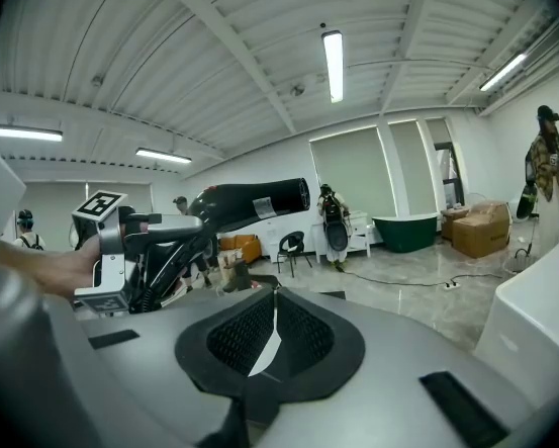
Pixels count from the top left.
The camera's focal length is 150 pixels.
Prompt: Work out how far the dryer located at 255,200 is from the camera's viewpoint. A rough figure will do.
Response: 21 centimetres

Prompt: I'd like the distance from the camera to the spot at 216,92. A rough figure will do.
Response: 159 centimetres

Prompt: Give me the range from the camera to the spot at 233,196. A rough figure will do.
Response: 22 centimetres

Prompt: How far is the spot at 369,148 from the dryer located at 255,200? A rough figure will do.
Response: 360 centimetres

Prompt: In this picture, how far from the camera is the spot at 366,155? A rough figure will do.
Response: 283 centimetres

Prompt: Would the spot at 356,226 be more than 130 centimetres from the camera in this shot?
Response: yes

